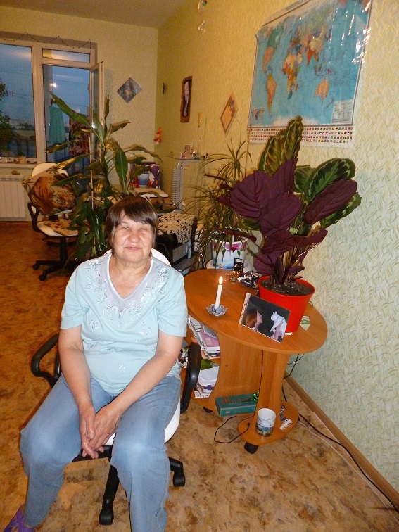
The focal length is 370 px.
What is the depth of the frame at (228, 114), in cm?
286.2
